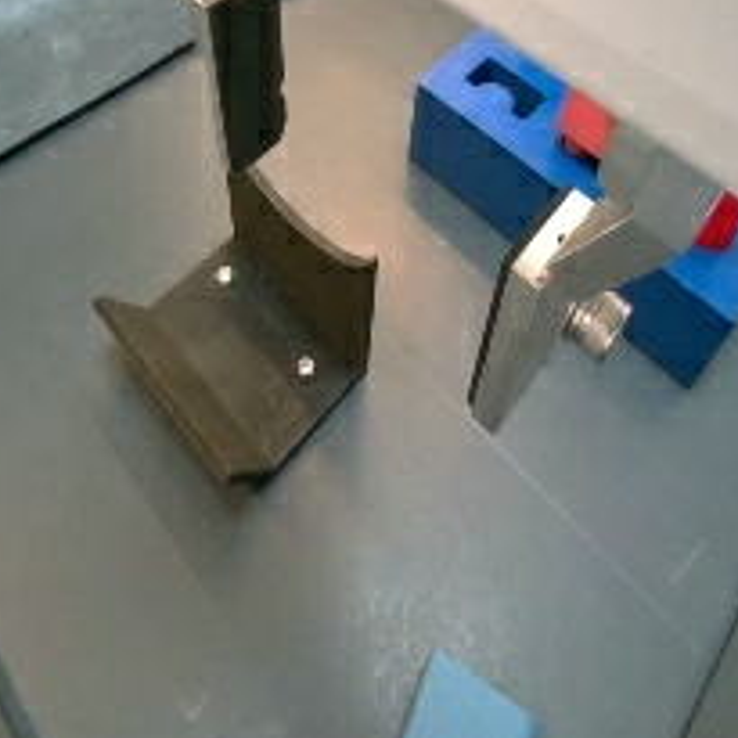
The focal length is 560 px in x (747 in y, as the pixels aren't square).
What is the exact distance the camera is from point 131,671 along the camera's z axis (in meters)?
0.26

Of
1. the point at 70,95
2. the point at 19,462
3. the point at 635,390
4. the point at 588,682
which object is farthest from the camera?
the point at 70,95

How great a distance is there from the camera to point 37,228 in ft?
1.24

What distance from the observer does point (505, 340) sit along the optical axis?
124mm

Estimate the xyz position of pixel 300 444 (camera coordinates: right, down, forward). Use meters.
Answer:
(-0.039, 0.032, 0.317)

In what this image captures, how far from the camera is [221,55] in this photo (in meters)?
0.15

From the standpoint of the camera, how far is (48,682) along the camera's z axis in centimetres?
25.5

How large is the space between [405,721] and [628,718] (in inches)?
4.14

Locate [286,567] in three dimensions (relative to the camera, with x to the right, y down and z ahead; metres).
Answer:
(-0.043, 0.077, 0.288)

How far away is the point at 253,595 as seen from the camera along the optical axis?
28.1cm

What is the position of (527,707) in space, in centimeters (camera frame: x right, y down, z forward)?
(7.4, 11.9, 26.9)

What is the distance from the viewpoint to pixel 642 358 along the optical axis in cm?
36.5

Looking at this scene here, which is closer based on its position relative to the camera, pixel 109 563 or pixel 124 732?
pixel 124 732

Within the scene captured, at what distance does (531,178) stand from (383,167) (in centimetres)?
11.5

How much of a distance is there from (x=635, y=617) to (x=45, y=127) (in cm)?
46.9

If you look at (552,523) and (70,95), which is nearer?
(552,523)

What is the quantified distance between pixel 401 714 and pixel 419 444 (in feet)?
0.36

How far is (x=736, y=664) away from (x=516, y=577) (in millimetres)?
101

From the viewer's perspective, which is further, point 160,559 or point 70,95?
point 70,95

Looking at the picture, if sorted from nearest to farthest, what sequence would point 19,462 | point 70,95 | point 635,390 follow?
point 19,462
point 635,390
point 70,95

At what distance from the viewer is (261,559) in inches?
11.40

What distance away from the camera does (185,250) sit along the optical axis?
37.9 cm

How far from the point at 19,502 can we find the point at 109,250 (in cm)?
14.2
